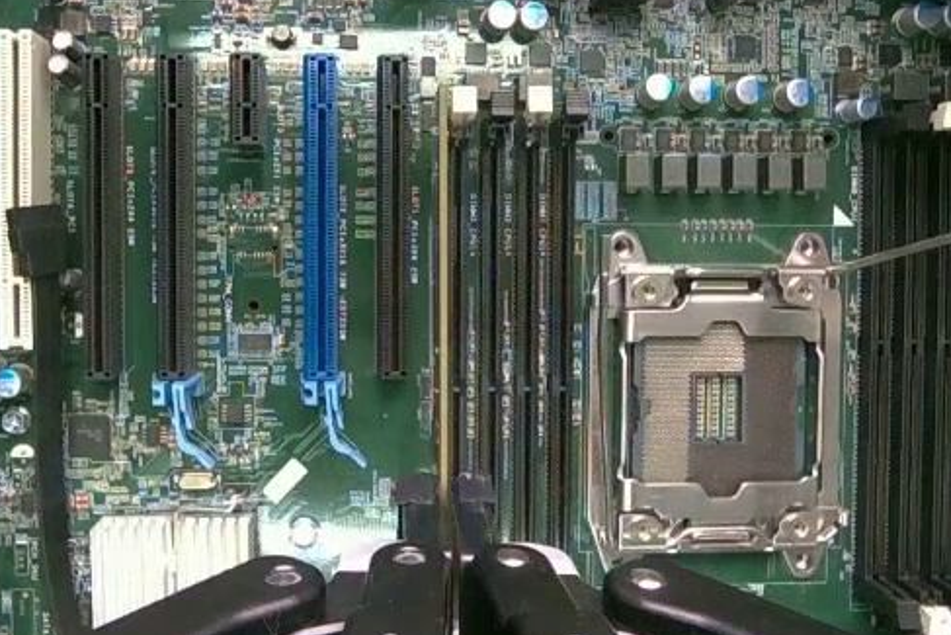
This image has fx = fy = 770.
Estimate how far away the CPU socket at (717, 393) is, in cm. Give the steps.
Physical size ≈ 8.3 cm
Endpoints: (717, 266), (717, 550)
Apparent size = 550 − 266 = 284 px
Depth = focal length × physical size / apparent size = 770 × 8.3 / 284 = 22.5 cm
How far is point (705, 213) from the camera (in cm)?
22.5
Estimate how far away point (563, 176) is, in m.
0.22
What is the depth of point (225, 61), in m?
0.22
